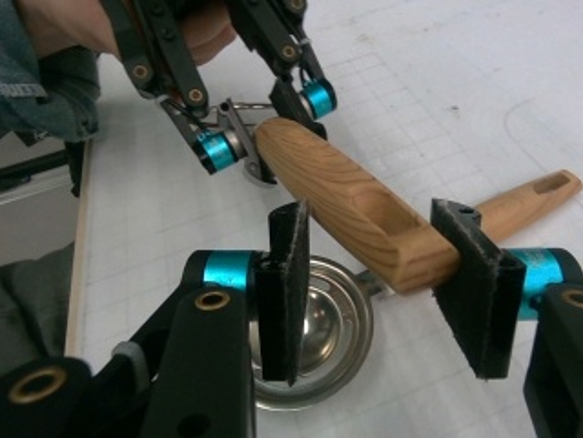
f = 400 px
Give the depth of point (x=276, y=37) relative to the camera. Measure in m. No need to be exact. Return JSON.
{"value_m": 0.17}
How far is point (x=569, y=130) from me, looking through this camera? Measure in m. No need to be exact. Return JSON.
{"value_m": 0.23}
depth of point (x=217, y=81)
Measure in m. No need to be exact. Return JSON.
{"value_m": 0.35}
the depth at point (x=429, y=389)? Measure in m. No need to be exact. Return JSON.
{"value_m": 0.16}
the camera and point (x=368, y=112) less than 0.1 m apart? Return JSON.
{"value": false}
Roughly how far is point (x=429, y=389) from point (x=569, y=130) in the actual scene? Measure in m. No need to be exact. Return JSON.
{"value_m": 0.19}
